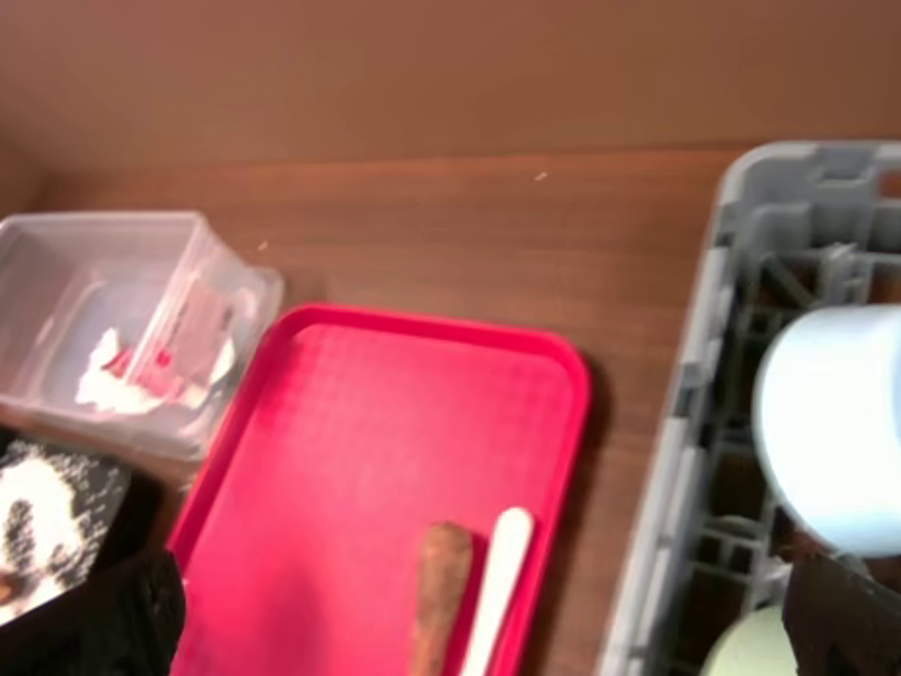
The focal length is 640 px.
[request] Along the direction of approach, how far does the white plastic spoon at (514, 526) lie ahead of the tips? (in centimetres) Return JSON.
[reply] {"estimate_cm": 24.6}
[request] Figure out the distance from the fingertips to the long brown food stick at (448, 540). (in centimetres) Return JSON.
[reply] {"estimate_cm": 31.4}
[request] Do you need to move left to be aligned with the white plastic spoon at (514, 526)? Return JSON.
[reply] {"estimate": false}
